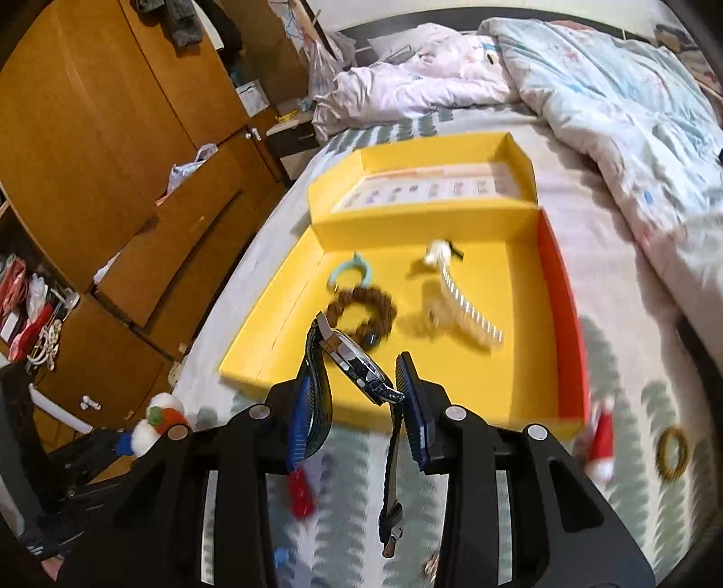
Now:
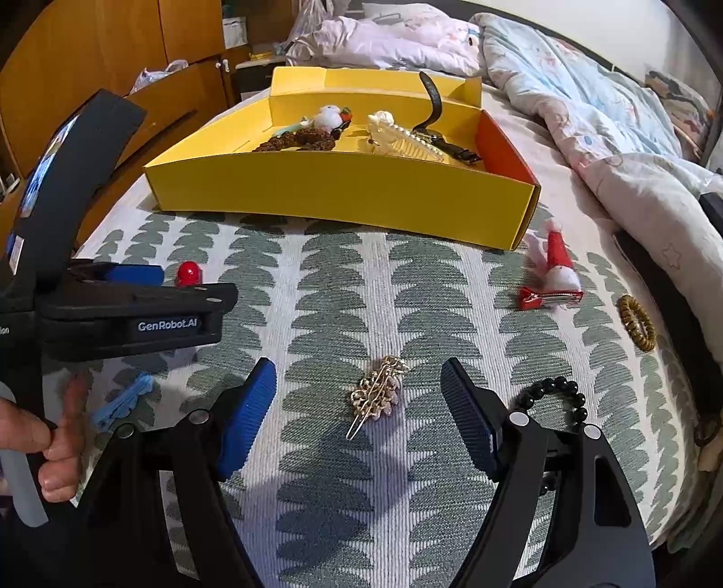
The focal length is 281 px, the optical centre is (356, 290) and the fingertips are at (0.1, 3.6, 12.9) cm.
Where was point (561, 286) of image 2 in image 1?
[593, 479]
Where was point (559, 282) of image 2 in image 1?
[595, 474]
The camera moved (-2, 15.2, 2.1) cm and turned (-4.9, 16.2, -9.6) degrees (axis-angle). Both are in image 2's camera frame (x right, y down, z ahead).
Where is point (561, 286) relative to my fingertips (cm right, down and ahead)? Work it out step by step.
In image 1: (593, 479)
Lens distortion: too large to triangulate
Depth ~ 14.2 cm
Right of the camera ~ 12.9 cm
Down from the camera ~ -0.3 cm
Offset = (right, down, depth) - fingertips = (12.9, -0.3, 14.2) - (0.1, 3.6, 12.9) = (12.8, -3.9, 1.3) cm
If I closed now, would that point be between the fingertips? no
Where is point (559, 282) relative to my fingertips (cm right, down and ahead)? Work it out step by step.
In image 1: (595, 474)
Lens distortion: too large to triangulate
Depth ~ 14.3 cm
Right of the camera ~ 12.8 cm
Down from the camera ~ -0.5 cm
Offset = (right, down, depth) - fingertips = (12.8, -0.5, 14.3) - (0.1, 3.6, 12.9) = (12.7, -4.1, 1.4) cm
If I closed now, would that point be between the fingertips? no
